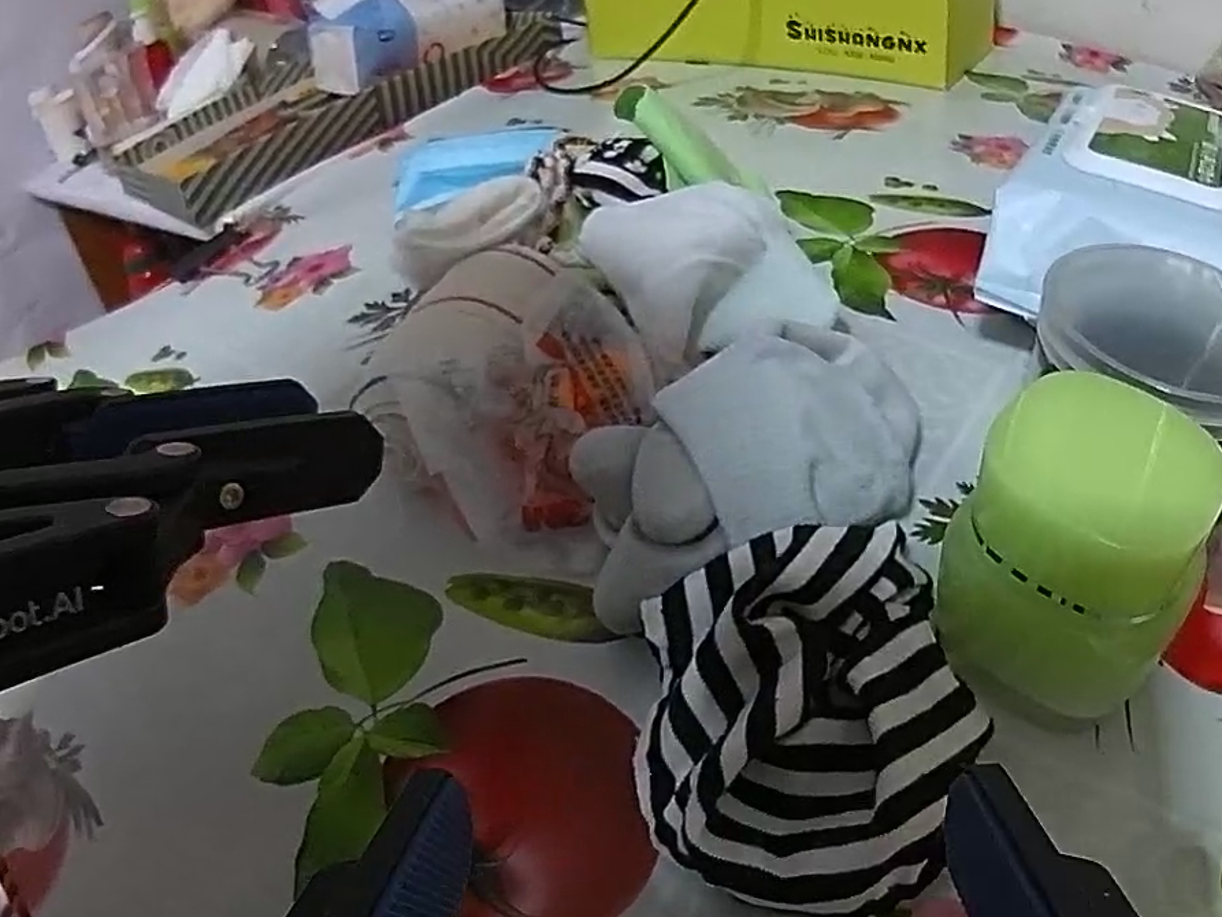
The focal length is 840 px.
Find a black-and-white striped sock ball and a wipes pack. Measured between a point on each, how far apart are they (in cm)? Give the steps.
Black-and-white striped sock ball: at (802, 726), depth ≈ 15.2 cm
Wipes pack: at (1131, 192), depth ≈ 22.1 cm
Offset across the image ≈ 18.6 cm
Depth offset = 22.1 - 15.2 = 6.9 cm
Total distance = sqrt(offset across the image^2 + depth offset^2) = sqrt(18.6^2 + 6.9^2) = 19.8 cm
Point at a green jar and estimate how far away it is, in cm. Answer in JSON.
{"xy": [1083, 548], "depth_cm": 13.6}
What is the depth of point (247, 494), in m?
0.14
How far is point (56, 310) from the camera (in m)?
0.88
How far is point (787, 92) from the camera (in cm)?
45.1
